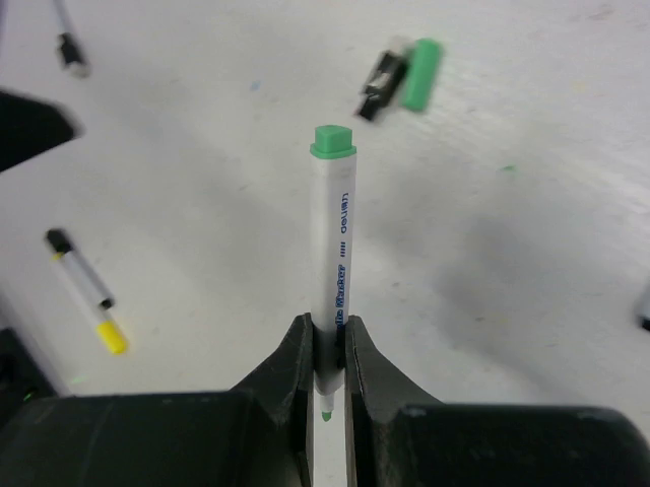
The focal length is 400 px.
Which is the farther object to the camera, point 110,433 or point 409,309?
point 409,309

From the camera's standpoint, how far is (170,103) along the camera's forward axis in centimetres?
28.8

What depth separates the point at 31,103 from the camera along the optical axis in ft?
0.470

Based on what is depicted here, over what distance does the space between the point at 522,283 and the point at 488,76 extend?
0.311 feet

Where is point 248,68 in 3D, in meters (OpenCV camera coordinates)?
(-0.053, -0.114, 0.249)

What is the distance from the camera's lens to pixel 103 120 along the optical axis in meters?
0.333

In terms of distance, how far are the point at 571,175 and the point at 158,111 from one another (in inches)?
10.74

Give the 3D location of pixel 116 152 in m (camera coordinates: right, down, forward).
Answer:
(-0.178, -0.080, 0.325)

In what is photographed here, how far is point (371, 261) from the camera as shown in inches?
8.46

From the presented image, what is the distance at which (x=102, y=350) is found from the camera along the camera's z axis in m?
0.355

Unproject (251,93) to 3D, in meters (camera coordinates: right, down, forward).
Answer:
(-0.051, -0.098, 0.249)

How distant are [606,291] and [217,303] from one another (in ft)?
0.735

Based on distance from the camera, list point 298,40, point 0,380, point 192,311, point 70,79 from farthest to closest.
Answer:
point 0,380 → point 70,79 → point 192,311 → point 298,40

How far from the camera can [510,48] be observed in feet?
0.570

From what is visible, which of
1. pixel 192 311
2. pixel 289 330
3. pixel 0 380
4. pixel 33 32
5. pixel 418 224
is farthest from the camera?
pixel 0 380

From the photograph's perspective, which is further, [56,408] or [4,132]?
[4,132]

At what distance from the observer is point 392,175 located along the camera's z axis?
0.205 meters

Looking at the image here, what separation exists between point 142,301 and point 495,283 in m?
0.267

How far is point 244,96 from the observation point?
253 millimetres

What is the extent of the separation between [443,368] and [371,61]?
162 millimetres

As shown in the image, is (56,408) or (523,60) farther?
(523,60)

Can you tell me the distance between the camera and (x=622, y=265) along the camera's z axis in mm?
158

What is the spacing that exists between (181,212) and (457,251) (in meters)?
0.198
